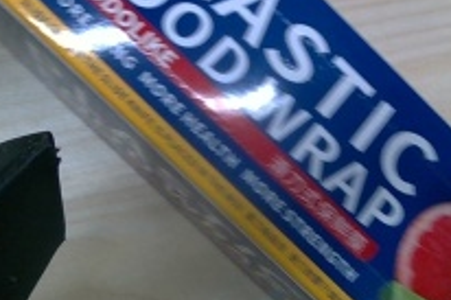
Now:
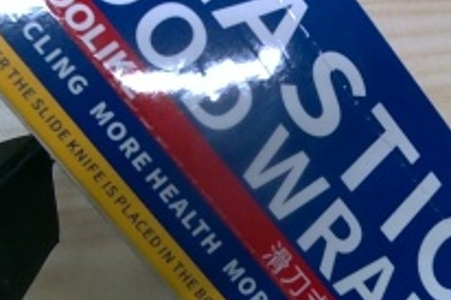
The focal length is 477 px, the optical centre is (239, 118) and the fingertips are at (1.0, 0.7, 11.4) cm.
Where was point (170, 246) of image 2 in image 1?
[203, 165]
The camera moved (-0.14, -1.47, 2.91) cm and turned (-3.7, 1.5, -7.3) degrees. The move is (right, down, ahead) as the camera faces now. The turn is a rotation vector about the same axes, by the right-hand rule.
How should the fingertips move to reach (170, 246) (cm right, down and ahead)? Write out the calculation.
In image 1: (203, 165)
Lens distortion: small
Without the rotation = (203, 165) rotated by (3.7, -1.5, 7.3) degrees = (187, 128)
Shift in y = 128 − 246 = -118 px
Pixels from centre = 128 − 118 = 10 px
Depth = (focal length × move down − pixels from centre × move ahead) ÷ shift = (477 × (-1.47) − 10 × 2.91) ÷ (-118) = (-701.19 − 29.1) ÷ (-118) = -730.29 ÷ (-118) = 6.2 cm
Right of the camera = (x − centre x) × depth ÷ focal length = (170 − 239) × 6.2 ÷ 477 = -0.9 cm
Down from the camera = (y − centre y) × depth ÷ focal length = (246 − 118) × 6.2 ÷ 477 = 1.7 cm
From the fingertips = (right, down, depth) − fingertips = (-0.9, 1.7, 6.2) − (1.0, 0.7, 11.4) = (-1.9, 1.0, -5.2) cm
Would the fingertips close on that exact spot? no
